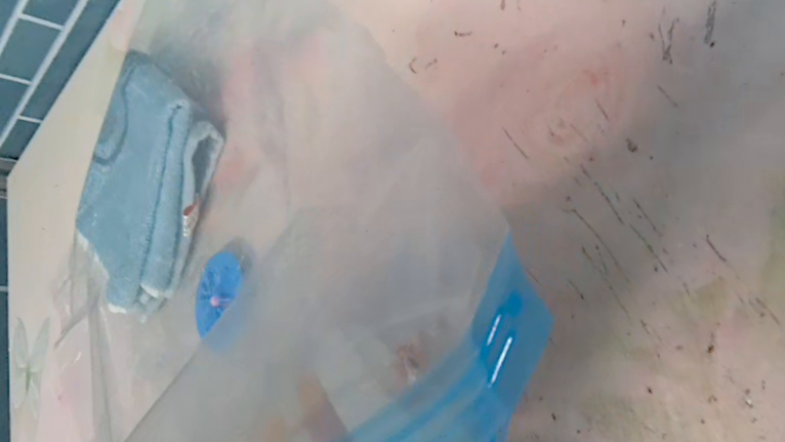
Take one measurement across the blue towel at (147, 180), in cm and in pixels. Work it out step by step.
Actual size ≈ 16.1 cm
Opposite edges: (108, 306), (177, 86)
Size in the image = √((177 - 108)² + (306 - 86)²) = 231 px
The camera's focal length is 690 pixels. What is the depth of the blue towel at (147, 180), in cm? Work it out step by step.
Depth = focal length · actual size / size in the image = 690 · 16.1 / 231 = 48.1 cm
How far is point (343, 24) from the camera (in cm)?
35.1
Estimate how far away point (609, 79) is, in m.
0.240
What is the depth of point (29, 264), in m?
0.679
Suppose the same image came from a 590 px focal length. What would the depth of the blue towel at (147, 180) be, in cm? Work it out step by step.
Depth = focal length · actual size / size in the image = 590 · 16.1 / 231 = 41.1 cm
